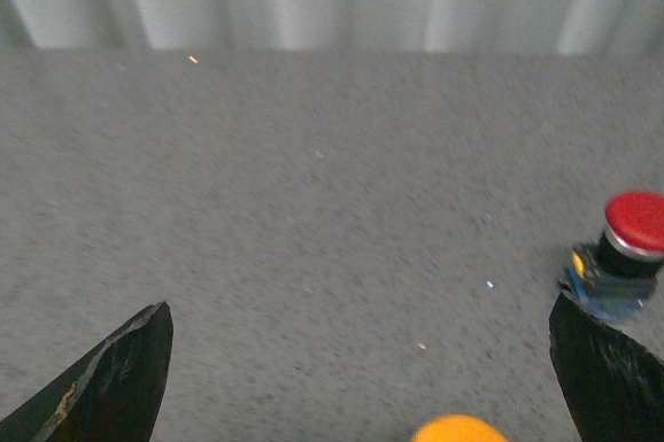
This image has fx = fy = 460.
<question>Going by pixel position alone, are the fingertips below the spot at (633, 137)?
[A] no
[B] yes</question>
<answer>B</answer>
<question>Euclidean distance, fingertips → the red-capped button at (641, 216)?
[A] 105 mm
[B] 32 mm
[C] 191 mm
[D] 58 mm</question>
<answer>C</answer>
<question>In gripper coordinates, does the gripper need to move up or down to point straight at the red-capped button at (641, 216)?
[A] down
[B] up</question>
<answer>A</answer>
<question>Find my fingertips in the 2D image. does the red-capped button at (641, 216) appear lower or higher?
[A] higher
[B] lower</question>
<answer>A</answer>
